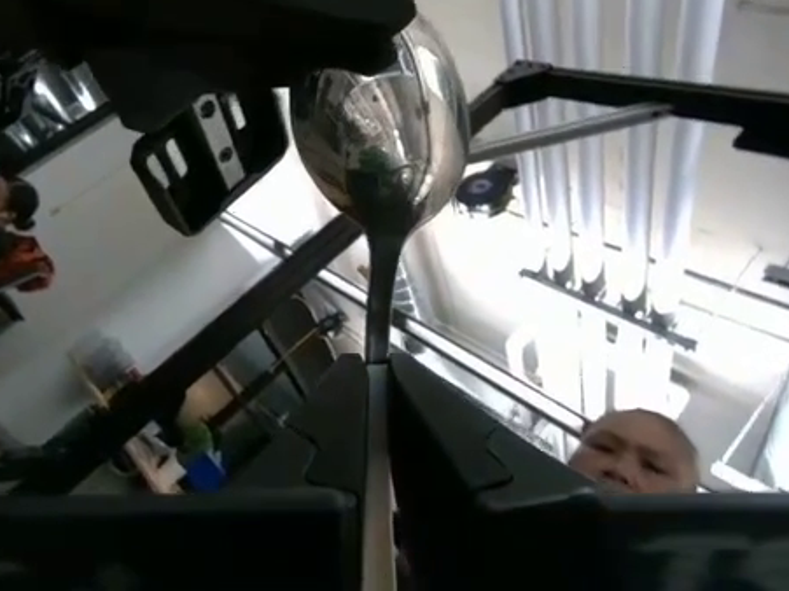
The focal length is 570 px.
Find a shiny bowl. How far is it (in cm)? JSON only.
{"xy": [380, 125], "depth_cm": 10.6}
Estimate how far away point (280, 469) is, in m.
0.06
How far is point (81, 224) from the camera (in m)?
4.53
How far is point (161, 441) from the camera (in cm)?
366.8
